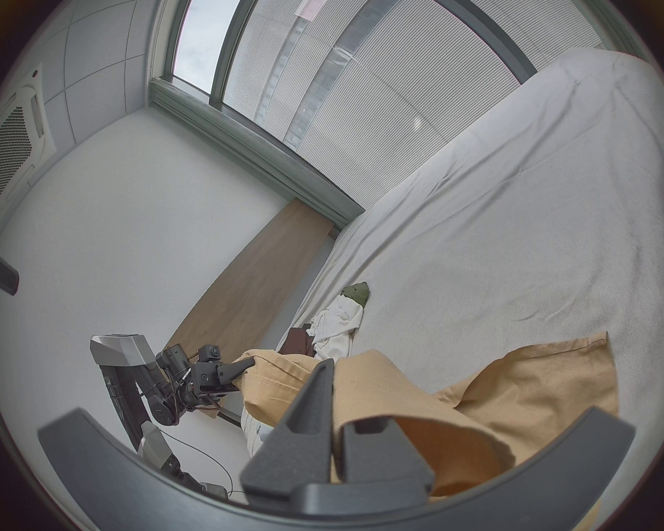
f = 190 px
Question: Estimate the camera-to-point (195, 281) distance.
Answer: Roughly 918 mm

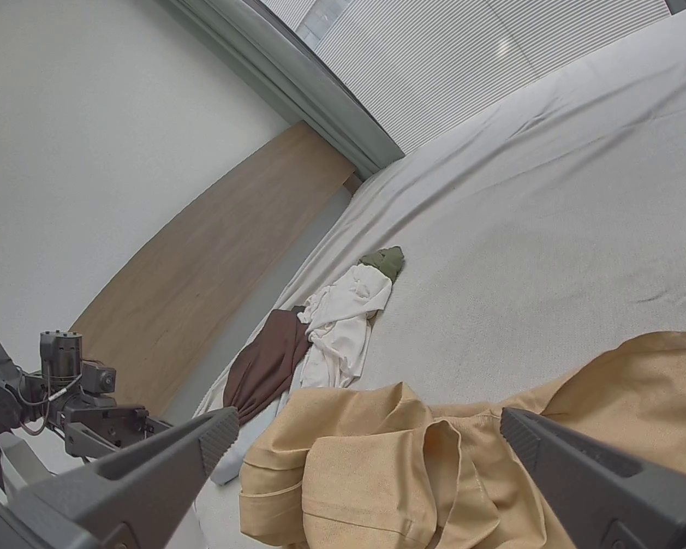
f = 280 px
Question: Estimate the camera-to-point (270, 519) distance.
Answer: Roughly 189 mm

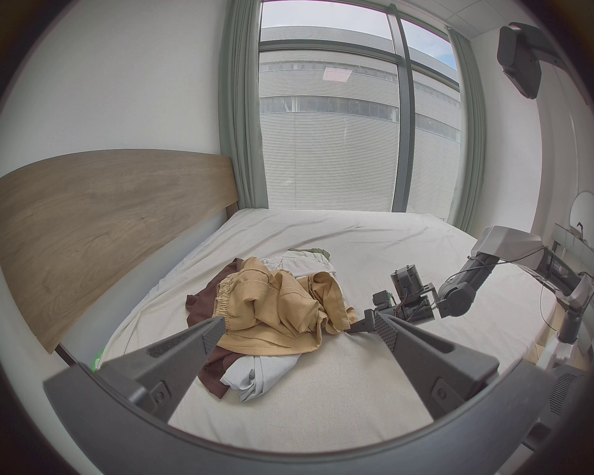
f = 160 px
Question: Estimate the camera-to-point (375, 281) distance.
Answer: Roughly 519 mm

